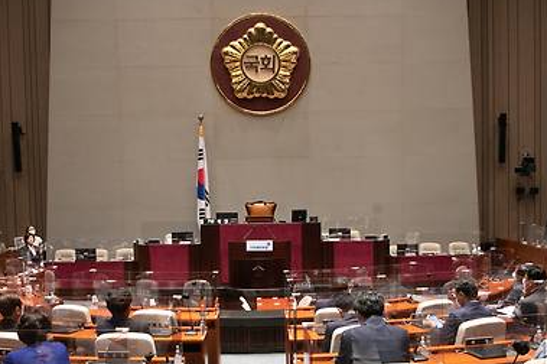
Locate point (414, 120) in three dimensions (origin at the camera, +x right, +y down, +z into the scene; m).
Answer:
(2.63, -1.13, 14.07)

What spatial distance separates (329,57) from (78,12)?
4.70m

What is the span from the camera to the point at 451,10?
46.2 feet

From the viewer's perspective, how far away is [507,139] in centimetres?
1455

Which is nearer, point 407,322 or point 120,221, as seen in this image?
point 407,322

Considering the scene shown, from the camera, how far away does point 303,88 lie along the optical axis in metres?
14.0

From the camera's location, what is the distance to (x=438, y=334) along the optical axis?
5.57 m

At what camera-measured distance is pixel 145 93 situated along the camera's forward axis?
1400 centimetres

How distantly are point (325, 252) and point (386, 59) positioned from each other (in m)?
4.63

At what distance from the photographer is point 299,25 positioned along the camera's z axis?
1398 centimetres

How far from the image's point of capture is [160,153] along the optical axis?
14013 mm

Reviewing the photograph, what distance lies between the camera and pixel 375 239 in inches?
453

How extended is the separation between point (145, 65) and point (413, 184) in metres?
5.46

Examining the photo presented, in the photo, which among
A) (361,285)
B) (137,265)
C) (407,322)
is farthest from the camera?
(137,265)

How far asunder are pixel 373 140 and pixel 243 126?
2443 millimetres

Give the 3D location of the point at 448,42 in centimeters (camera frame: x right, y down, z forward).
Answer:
(323, -257, 1408)

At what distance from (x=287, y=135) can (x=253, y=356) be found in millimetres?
6437

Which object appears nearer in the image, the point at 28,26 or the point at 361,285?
the point at 361,285

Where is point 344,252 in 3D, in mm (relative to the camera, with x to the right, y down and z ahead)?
(1061, 1052, 11189)

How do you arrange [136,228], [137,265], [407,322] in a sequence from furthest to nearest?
[136,228] > [137,265] > [407,322]

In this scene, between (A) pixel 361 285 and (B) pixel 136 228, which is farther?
(B) pixel 136 228

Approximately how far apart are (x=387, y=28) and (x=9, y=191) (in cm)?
782

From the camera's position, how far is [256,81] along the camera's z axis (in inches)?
551
